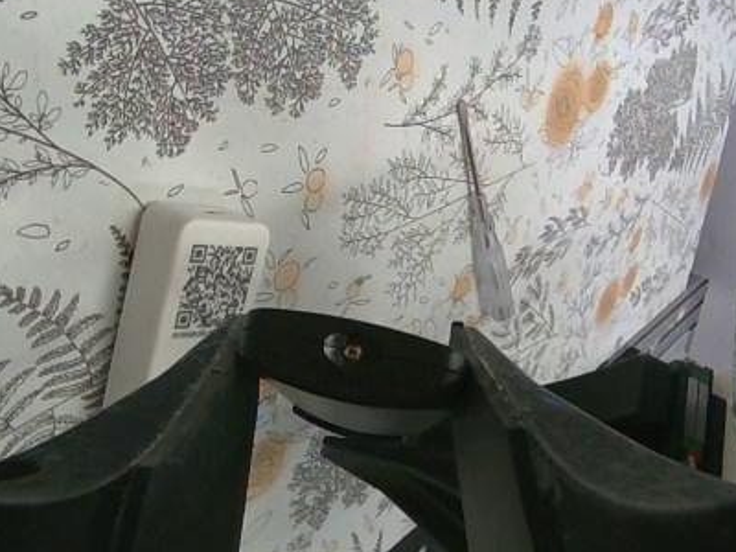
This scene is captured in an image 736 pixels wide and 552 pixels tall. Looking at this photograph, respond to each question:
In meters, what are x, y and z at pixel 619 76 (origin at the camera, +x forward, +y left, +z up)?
(0.442, -0.156, 0.124)

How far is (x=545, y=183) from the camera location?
1.346ft

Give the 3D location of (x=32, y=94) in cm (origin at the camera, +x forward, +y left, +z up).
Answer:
(17.2, 8.1, 4.4)

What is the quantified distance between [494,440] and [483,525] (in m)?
0.018

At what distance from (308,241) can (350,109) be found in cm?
5.1

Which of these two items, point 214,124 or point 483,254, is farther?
point 483,254

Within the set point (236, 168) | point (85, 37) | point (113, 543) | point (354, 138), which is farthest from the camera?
point (354, 138)

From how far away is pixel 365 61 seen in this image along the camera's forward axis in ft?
0.852

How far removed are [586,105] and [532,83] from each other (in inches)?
2.91

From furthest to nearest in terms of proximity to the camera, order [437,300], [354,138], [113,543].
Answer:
[437,300], [354,138], [113,543]

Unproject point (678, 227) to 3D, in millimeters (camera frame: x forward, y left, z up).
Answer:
(660, -284, 45)

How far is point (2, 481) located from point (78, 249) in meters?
0.138

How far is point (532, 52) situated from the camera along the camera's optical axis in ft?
1.150

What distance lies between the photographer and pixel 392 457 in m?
0.253

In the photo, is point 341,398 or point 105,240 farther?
point 105,240

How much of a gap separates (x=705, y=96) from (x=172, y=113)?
53.0 cm

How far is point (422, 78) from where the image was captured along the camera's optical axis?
0.951 ft

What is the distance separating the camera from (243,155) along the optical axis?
23.1cm

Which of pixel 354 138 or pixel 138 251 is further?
pixel 354 138

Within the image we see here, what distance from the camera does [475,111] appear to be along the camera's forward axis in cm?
32.8

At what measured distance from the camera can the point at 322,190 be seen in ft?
0.871

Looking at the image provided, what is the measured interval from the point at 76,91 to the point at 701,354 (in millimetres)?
817

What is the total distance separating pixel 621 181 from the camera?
0.505 m
